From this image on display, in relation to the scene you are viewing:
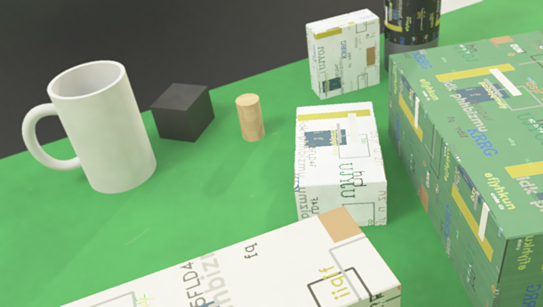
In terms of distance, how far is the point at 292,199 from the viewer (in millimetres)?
436

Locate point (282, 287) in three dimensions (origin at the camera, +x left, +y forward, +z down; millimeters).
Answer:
(-5, 252, 67)

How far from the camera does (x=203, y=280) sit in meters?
0.262

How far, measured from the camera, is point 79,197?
1.561 ft

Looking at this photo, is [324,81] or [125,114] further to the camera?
[324,81]

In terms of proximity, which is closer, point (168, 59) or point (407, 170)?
point (407, 170)

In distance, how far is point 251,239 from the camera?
280 mm

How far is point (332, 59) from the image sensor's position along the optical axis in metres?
0.532

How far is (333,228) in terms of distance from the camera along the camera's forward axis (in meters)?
0.279

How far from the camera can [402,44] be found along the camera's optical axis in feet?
1.803

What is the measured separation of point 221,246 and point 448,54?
0.812 feet

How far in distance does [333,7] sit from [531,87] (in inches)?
26.33

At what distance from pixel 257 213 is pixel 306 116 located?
0.097 metres

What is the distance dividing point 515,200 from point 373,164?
120mm

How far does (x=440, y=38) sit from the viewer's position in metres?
0.637

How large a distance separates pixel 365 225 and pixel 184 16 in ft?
1.991

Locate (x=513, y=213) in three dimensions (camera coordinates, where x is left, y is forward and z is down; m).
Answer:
(-0.132, 0.275, 0.033)

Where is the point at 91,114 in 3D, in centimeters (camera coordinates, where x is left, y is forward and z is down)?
(15.1, 42.3, -3.2)

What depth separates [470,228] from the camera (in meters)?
0.311

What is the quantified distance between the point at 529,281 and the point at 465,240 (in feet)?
0.151

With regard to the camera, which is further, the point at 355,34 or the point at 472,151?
the point at 355,34

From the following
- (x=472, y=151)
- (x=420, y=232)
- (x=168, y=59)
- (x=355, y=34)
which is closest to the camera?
(x=472, y=151)

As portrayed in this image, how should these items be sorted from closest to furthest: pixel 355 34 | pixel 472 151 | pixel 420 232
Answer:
pixel 472 151 → pixel 420 232 → pixel 355 34
